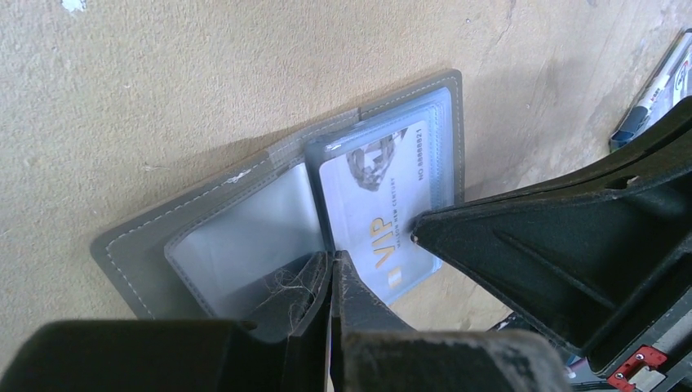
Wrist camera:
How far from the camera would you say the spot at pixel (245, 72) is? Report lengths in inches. I'd say 5 inches.
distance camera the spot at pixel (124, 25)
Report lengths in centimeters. It's roughly 9 centimeters from the lens.
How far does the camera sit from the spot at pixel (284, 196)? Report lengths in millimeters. That's 133 millimeters.
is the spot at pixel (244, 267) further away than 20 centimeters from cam No.
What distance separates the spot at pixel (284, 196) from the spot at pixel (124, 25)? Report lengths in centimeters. Around 7 centimeters.
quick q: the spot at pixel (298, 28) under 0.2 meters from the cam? Yes.
